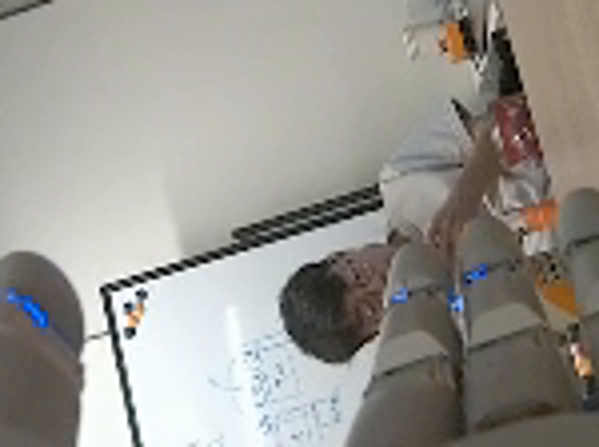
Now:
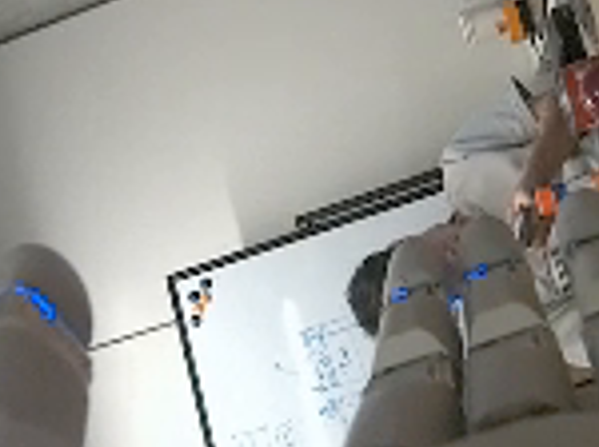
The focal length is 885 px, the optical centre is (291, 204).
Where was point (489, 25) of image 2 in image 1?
[432, 43]
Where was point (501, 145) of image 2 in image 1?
[437, 165]
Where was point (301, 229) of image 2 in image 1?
[239, 242]
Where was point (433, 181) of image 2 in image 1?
[372, 198]
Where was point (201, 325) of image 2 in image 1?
[134, 337]
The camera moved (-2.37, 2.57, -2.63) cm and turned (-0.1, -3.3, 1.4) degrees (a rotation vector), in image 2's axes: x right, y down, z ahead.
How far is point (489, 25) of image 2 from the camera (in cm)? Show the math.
In image 1: (432, 43)
Lens distortion: small, but non-square pixels can throw off triangulation
Estimated depth ~ 224.4 cm
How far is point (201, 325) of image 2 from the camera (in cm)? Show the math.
In image 1: (134, 337)
Lens distortion: small, but non-square pixels can throw off triangulation
Estimated depth ~ 219.6 cm
